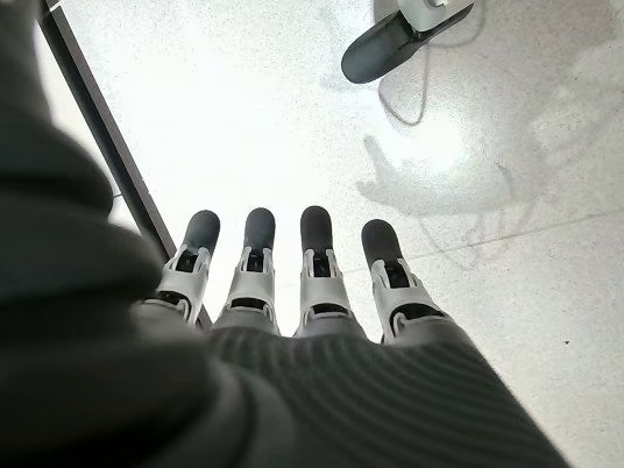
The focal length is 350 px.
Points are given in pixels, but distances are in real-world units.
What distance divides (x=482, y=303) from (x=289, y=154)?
0.42 m

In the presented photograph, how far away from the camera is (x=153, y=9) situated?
0.60 metres

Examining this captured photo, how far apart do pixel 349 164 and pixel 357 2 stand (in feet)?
0.81

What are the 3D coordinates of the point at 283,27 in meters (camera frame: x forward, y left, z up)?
(0.575, 0.048, 0.348)

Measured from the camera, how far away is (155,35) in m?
0.62

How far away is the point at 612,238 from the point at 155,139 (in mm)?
789

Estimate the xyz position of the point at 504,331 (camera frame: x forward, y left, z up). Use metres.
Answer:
(0.653, -0.324, -0.166)

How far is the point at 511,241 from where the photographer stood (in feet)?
1.97

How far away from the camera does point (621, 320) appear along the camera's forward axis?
0.59 meters

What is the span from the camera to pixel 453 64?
53.5 centimetres

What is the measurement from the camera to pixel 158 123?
26.36 inches

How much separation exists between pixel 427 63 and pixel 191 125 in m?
0.43

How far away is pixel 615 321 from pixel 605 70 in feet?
1.21

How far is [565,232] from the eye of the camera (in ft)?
1.88

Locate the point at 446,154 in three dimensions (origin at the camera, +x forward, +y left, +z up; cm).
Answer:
(58.0, -20.8, 12.6)

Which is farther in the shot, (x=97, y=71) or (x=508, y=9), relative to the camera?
(x=97, y=71)

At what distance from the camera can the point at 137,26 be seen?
61.7 centimetres

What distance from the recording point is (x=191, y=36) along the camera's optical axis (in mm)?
607

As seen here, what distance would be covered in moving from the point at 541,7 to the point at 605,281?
0.40 m
